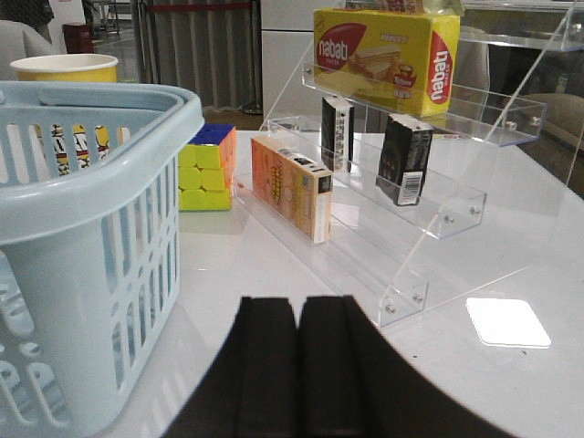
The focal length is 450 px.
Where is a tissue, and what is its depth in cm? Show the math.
Position in the image: (404, 160)
Edges: (395, 204), (412, 117)
Apparent size = sqrt((412 - 395)^2 + (204 - 117)^2) = 89 px
Real size ≈ 8.1 cm
Distance = focal length * real size / apparent size = 450 * 8.1 / 89 = 41.0 cm
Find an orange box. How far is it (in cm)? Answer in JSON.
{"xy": [292, 188], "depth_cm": 51.1}
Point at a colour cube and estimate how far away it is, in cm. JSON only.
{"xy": [207, 169], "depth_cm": 55.1}
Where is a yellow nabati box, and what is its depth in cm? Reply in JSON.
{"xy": [383, 54], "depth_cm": 46.3}
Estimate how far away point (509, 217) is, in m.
0.578
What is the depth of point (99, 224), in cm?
22.1
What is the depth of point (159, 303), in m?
0.344
